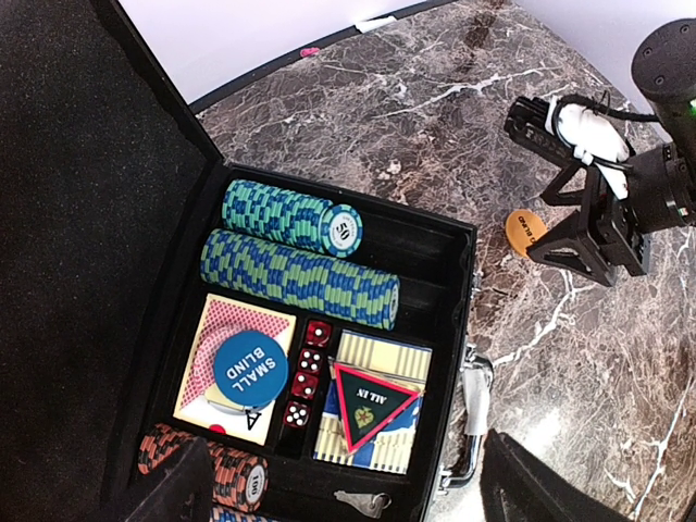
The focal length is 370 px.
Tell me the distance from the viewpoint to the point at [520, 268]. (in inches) 12.3
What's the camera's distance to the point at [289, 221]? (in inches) 10.2
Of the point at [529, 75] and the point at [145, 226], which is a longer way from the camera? point at [529, 75]
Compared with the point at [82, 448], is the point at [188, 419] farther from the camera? Yes.
